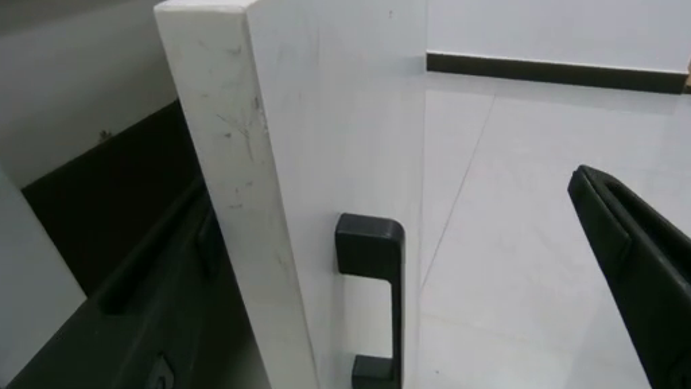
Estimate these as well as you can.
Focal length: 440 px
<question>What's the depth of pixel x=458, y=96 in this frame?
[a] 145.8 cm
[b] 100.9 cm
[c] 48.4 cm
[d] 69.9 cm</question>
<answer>[a] 145.8 cm</answer>
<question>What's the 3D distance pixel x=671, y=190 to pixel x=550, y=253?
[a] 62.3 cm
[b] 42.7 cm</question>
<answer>[b] 42.7 cm</answer>
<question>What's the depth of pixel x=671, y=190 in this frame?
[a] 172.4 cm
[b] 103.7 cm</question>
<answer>[b] 103.7 cm</answer>
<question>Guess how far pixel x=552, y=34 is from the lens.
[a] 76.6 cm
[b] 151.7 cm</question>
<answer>[b] 151.7 cm</answer>
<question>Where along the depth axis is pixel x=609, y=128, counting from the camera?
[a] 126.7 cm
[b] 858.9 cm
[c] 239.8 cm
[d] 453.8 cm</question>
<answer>[a] 126.7 cm</answer>
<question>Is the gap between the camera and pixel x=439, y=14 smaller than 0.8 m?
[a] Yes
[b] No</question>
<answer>[b] No</answer>
